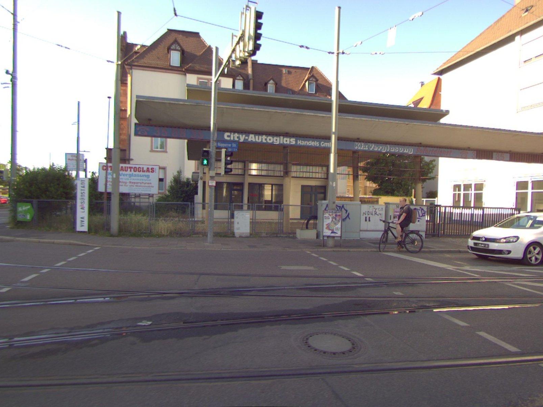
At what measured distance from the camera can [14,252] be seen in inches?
305

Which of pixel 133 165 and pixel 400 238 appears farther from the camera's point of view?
pixel 133 165

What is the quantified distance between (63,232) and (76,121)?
15.6 metres

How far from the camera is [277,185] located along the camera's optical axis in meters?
28.6

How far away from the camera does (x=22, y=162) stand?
1407 centimetres

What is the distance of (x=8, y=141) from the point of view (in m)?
16.9

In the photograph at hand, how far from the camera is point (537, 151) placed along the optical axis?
1787cm

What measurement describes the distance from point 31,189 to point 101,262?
33.2 feet

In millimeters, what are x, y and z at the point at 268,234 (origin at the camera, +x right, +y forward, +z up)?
(-127, 13076, -1174)

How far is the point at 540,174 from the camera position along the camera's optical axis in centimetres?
2077

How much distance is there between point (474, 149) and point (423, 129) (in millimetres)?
3674

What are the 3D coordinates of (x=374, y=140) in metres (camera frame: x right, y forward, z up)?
(4.70, 15.52, 2.78)

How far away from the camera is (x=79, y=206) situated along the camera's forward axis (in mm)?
12772

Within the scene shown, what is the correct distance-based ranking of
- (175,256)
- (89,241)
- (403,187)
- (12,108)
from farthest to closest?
(403,187) > (12,108) > (89,241) > (175,256)

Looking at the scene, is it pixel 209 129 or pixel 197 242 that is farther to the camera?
pixel 209 129

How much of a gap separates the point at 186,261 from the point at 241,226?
6030 millimetres

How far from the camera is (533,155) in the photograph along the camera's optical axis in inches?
703

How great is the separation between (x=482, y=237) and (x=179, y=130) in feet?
36.4

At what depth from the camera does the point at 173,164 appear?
31661 millimetres

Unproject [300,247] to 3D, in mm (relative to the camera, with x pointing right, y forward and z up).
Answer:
(873, 10374, -1310)

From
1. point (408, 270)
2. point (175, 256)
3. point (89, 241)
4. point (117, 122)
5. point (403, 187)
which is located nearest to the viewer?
point (408, 270)

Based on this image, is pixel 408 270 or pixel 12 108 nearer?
pixel 408 270

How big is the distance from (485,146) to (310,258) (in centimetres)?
1361
